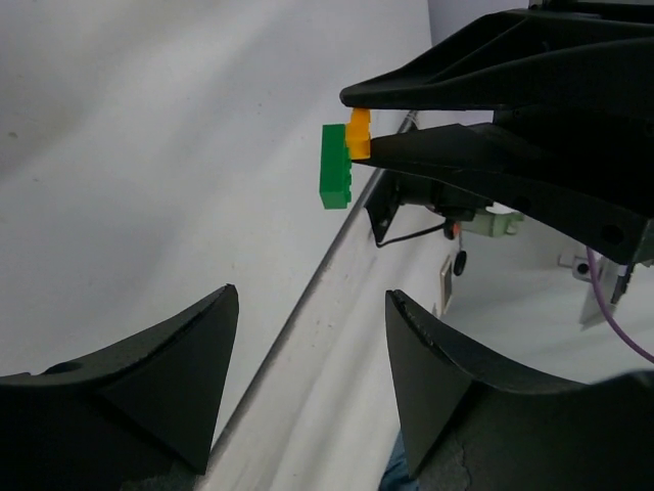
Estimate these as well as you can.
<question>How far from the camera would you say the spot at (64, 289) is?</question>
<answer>220 mm.</answer>
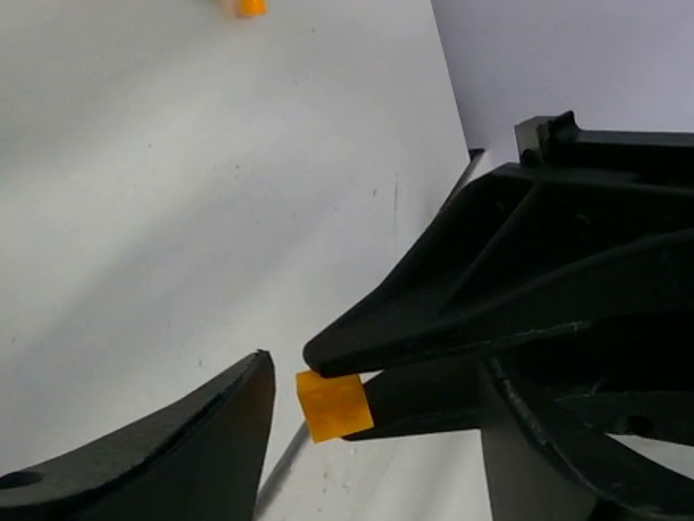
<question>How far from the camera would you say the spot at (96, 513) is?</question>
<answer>67 mm.</answer>
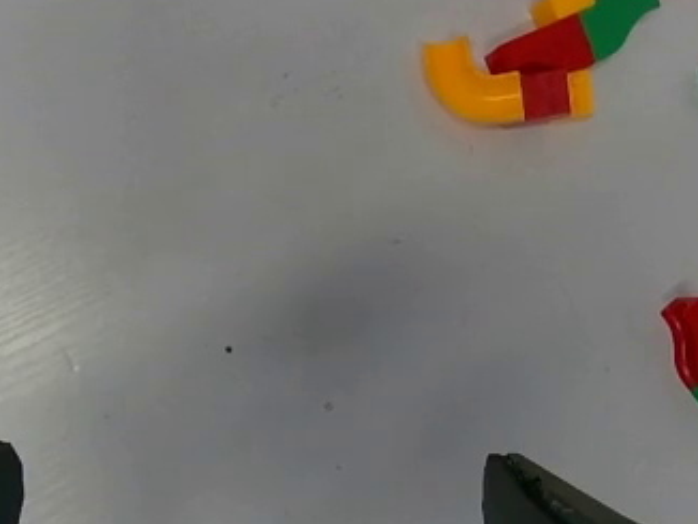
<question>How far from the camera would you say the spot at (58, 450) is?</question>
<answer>277 mm.</answer>
